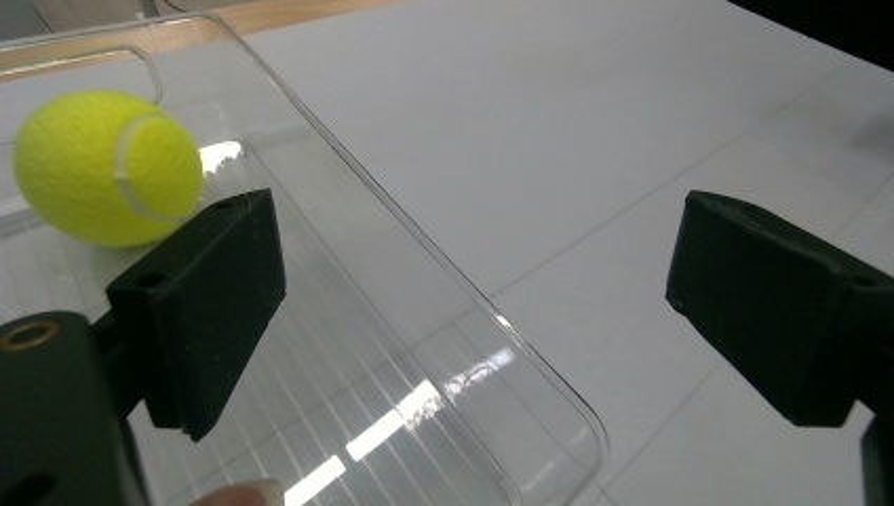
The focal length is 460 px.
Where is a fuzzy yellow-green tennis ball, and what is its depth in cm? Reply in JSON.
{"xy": [106, 152], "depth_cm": 17.2}
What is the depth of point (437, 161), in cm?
28.7
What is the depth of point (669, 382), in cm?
20.9
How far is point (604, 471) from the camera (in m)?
0.180
